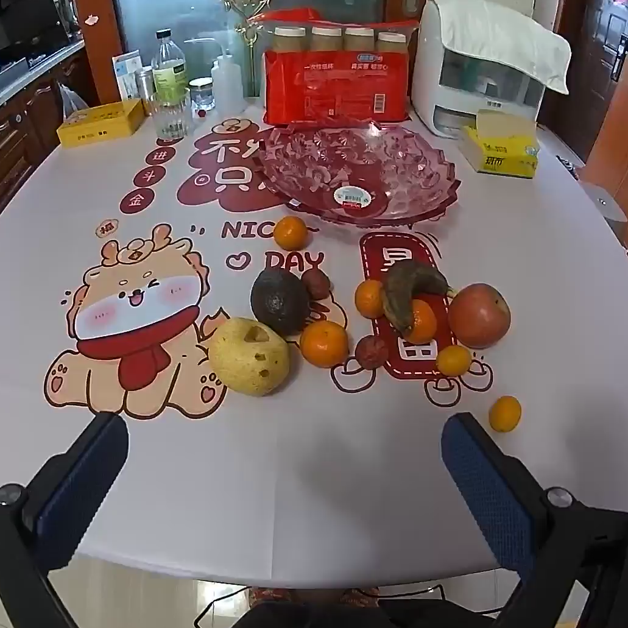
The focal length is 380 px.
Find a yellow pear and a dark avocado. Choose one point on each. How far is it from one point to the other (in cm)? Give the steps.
Yellow pear: pixel (248, 357), depth ≈ 30.4 cm
Dark avocado: pixel (279, 300), depth ≈ 35.0 cm
Offset across the image ≈ 5.4 cm
Depth offset = 35.0 - 30.4 = 4.6 cm
Straight-line distance = √(offset across the image² + depth offset²) = √(5.4² + 4.6²) = 7.1 cm
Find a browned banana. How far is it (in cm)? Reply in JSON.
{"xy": [407, 290], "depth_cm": 34.4}
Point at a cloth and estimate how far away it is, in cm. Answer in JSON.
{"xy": [488, 30], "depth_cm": 44.2}
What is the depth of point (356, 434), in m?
0.320
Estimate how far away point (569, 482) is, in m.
0.268
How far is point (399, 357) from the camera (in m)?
0.366
